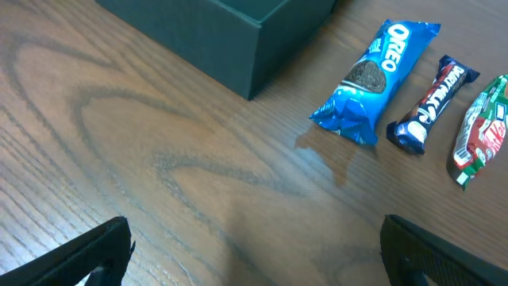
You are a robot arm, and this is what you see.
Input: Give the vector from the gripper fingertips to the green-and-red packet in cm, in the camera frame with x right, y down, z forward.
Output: 18.9, -3.8, 11.5
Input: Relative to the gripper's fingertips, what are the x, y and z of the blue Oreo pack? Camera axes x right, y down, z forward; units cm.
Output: 7.7, -5.6, 11.0
